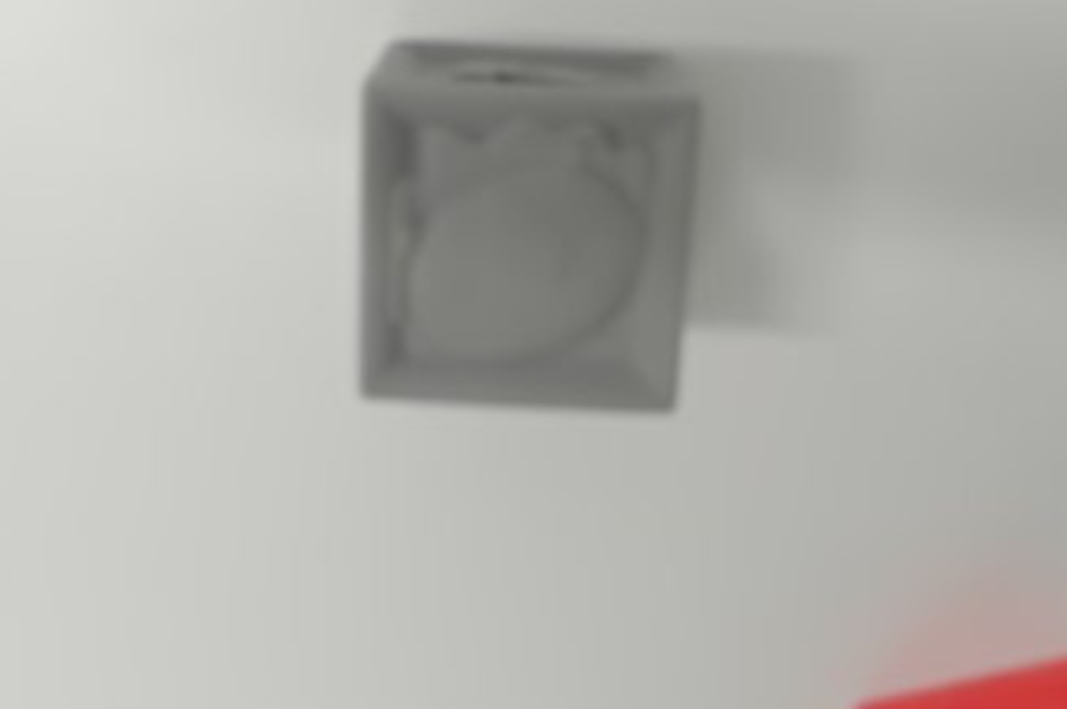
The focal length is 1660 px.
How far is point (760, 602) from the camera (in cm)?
34.4
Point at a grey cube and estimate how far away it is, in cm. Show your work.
Pixel: (526, 172)
Opposite edges: (366, 217), (687, 233)
Size in the image = sqrt((687 - 366)^2 + (233 - 217)^2) = 321 px
Real size: about 5.2 cm
Distance from the camera = focal length * real size / size in the image = 1660 * 5.2 / 321 = 26.9 cm
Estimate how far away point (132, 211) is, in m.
0.32
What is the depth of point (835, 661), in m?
0.35
